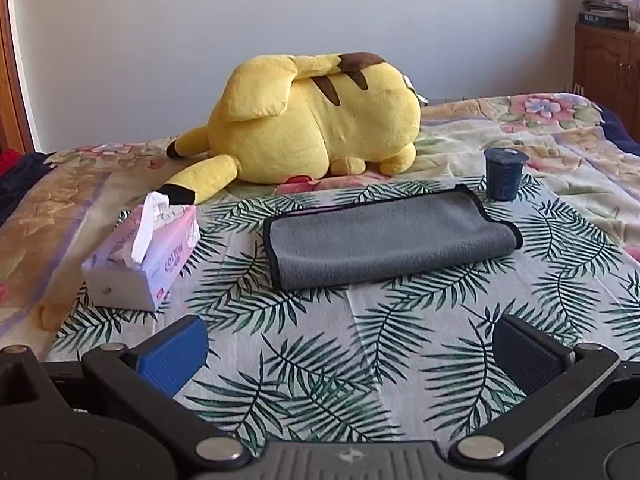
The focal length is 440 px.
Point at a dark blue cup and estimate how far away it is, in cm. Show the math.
Location: (504, 173)
Edges: (505, 147), (505, 201)
Apparent span = 201 - 147 = 54 px
Actual span: about 8.0 cm
Depth = focal length * actual span / apparent span = 440 * 8.0 / 54 = 65.2 cm
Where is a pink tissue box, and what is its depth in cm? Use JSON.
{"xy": [149, 263], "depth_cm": 41.9}
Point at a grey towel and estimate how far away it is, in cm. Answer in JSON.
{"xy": [385, 242], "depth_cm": 52.7}
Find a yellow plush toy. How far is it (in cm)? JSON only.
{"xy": [314, 120], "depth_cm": 74.5}
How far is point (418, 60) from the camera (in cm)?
174.1
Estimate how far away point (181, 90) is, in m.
1.639
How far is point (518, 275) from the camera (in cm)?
47.1
